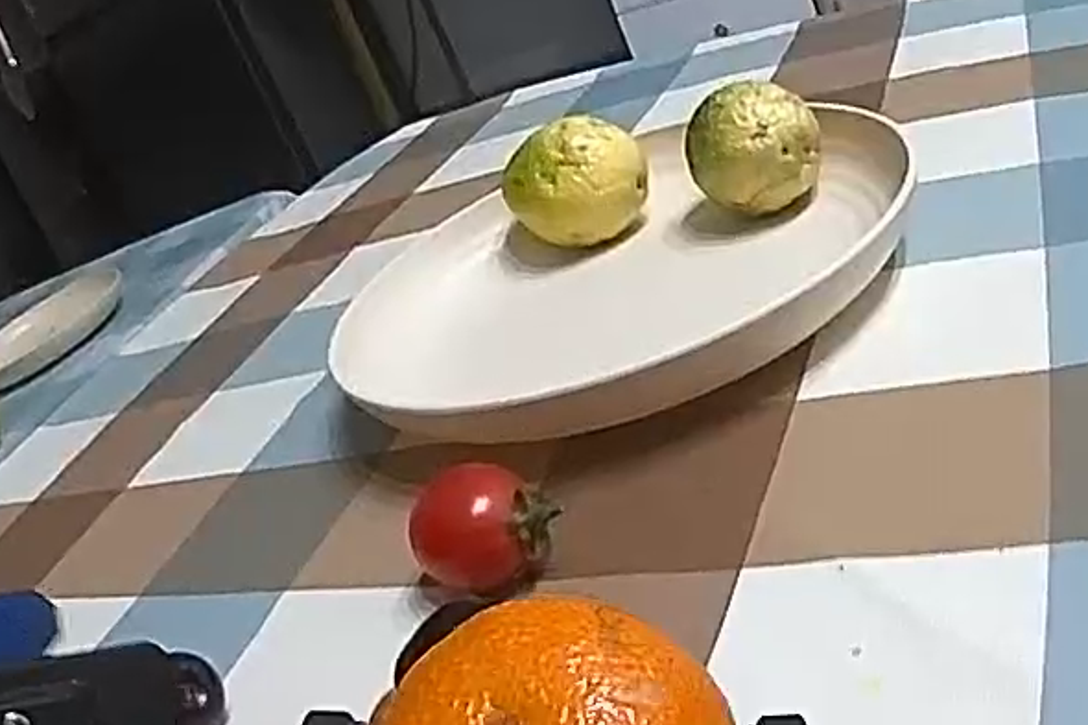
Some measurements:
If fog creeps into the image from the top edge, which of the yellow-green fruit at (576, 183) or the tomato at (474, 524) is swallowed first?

the yellow-green fruit

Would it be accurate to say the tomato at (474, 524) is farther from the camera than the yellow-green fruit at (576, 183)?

no

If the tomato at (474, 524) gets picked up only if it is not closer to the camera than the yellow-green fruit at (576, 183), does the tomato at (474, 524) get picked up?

no

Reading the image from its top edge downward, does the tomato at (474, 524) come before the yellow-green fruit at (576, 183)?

no

